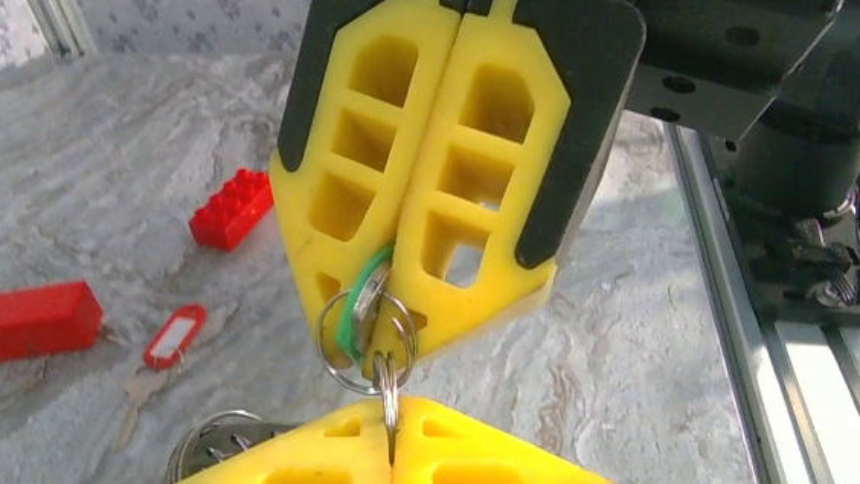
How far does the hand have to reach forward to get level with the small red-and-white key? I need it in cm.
22.1 centimetres.
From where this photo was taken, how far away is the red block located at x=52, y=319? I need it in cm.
33.3 centimetres.
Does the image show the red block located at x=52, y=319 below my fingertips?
No.
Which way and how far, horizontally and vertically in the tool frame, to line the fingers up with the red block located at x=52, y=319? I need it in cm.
Left by 18.7 centimetres; down by 12.7 centimetres.
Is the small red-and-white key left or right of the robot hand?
Left.
